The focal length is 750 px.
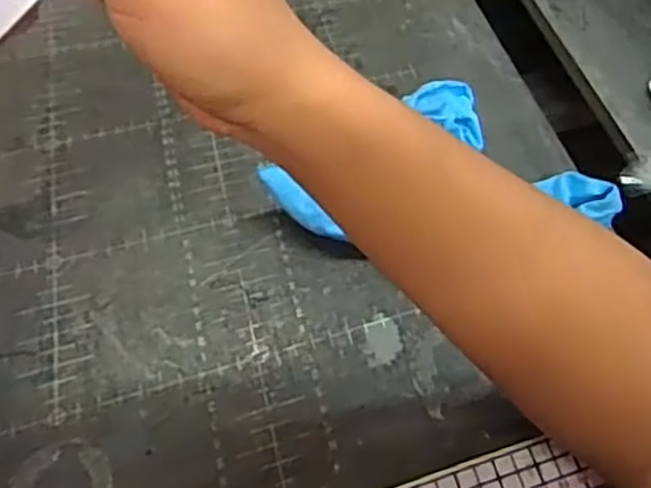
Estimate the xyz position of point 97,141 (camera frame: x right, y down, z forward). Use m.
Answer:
(-0.146, -0.071, 0.540)

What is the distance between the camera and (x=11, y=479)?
41.1 centimetres

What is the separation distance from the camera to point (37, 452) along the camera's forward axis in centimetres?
41.7

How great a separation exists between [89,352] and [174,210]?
0.099 metres

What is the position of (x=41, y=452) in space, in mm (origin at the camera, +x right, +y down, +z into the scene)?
(-132, 99, 417)

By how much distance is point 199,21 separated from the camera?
9.20 inches

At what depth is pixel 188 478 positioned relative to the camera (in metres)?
0.400

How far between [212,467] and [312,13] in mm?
357

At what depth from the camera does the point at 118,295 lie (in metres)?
0.467

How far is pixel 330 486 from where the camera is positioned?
386 millimetres

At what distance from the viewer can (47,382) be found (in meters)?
0.439

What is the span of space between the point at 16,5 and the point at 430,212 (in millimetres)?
150

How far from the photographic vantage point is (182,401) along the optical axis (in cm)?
42.4

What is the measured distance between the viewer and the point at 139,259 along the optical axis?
1.576 ft

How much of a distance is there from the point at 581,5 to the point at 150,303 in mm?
393

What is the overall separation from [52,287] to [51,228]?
0.044 metres

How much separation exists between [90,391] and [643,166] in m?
0.357

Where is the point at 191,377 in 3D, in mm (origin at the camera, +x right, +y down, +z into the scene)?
(-66, 68, 432)
